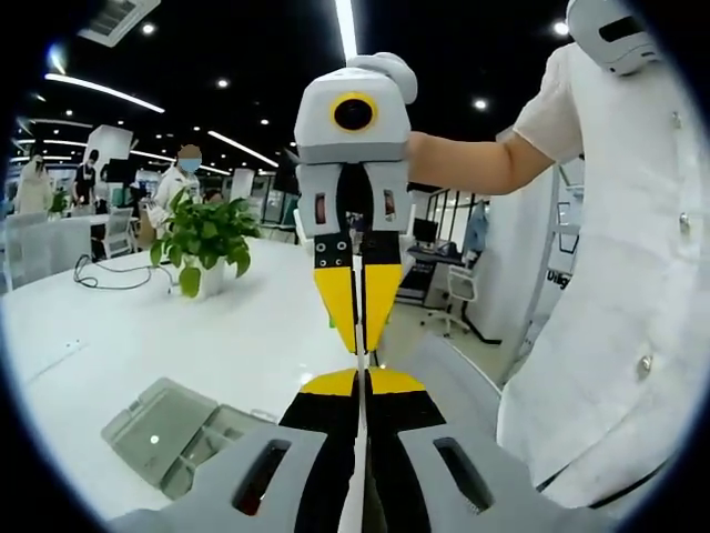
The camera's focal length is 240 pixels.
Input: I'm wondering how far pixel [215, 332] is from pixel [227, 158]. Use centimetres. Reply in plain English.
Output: The 3D distance between pixel [227, 158] and pixel [215, 332] comes to 584.4 centimetres.
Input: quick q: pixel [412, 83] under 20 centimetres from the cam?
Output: yes
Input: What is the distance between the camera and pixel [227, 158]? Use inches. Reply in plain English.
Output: Pixel [227, 158] sits 183.1 inches from the camera.
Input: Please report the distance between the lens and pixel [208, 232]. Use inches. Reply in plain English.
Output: Looking through the camera, pixel [208, 232] is about 20.2 inches away.
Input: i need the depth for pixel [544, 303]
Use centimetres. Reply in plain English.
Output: In this image, the depth of pixel [544, 303] is roughly 119.6 centimetres.
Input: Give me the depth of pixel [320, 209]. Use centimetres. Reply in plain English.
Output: Pixel [320, 209] is at a depth of 14.2 centimetres.
